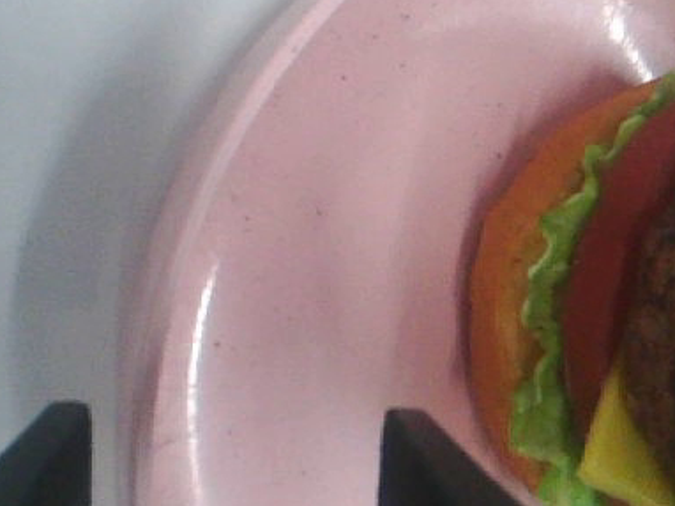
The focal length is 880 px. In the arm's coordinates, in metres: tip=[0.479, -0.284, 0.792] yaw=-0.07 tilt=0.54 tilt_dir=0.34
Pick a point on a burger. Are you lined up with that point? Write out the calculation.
Burger: pixel (670, 328)
Going straight down, the gripper lands at: (159, 407)
Offset right in the picture ≈ 0.082 m
Offset up in the picture ≈ 0.011 m
Picture right, in the arm's axes = (cos(yaw), sin(yaw)) = (cos(-0.07), sin(-0.07)) = (0.998, -0.070)
Picture up, in the arm's axes = (-sin(yaw), cos(yaw)) = (0.070, 0.998)
Move = offset right · picture right + offset up · picture up = 0.082 · (0.998, -0.070) + 0.011 · (0.070, 0.998) = (0.083, 0.005) m
New position = tip + move = (0.479, -0.284) + (0.083, 0.005) = (0.562, -0.279) m
Distance to move = √(0.083² + 0.005²) = 0.083 m
Lined up (within 0.02 m)? 0.083 ≥ 0.02, so no
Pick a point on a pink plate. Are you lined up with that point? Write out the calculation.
Pink plate: pixel (281, 377)
Going straight down, the gripper lands at: (159, 407)
Offset right in the picture ≈ 0.025 m
Offset up in the picture ≈ 0.001 m
Picture right, in the arm's axes = (cos(yaw), sin(yaw)) = (cos(-0.07), sin(-0.07)) = (0.998, -0.070)
Picture up, in the arm's axes = (-sin(yaw), cos(yaw)) = (0.070, 0.998)
Move = offset right · picture right + offset up · picture up = 0.025 · (0.998, -0.070) + 0.001 · (0.070, 0.998) = (0.025, -0.001) m
New position = tip + move = (0.479, -0.284) + (0.025, -0.001) = (0.504, -0.285) m
Distance to move = √(0.025² + (-0.001)²) = 0.025 m
Lined up (within 0.02 m)? 0.025 ≥ 0.02, so no
